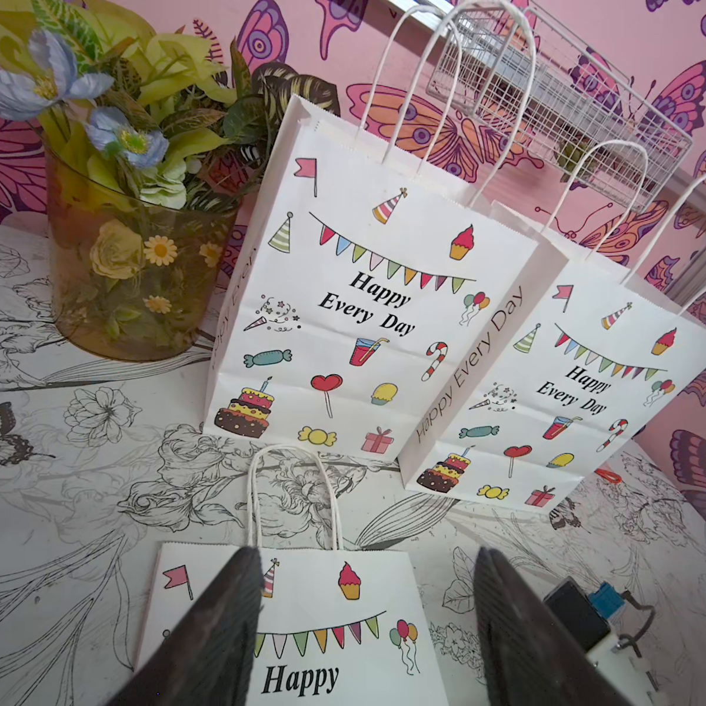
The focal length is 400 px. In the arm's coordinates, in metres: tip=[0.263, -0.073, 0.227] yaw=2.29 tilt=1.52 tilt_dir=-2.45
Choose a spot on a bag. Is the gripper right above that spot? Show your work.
Bag: pixel (376, 270)
Spot straight below the gripper: below the picture
Error right in the picture ≈ 0.010 m
Error up in the picture ≈ 0.241 m
Picture right, in the arm's axes = (cos(yaw), sin(yaw)) = (cos(2.29), sin(2.29)) = (-0.659, 0.752)
Picture up, in the arm's axes = (-sin(yaw), cos(yaw)) = (-0.752, -0.659)
Move = error right * picture right + error up * picture up = 0.010 * (-0.659, 0.752) + 0.241 * (-0.752, -0.659) = (-0.188, -0.151) m
New position = tip + move = (0.263, -0.073) + (-0.188, -0.151) = (0.075, -0.224) m
Distance to move = sqrt((-0.188)^2 + (-0.151)^2) = 0.241 m
Lined up (within 0.02 m)? 0.241 >= 0.02, so no
